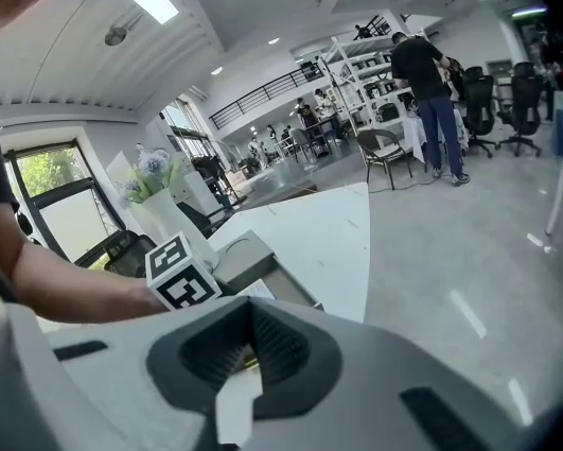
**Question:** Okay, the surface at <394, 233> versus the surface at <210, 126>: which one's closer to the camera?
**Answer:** the surface at <394, 233>

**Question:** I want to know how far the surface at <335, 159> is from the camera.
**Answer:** 9.4ft

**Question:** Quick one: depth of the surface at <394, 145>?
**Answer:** 5.9ft

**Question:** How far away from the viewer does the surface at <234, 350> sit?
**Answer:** 0.3ft

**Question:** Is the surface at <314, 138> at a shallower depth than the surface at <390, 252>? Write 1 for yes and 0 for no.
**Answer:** 0

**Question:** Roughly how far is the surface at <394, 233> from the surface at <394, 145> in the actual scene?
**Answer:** 4.4ft

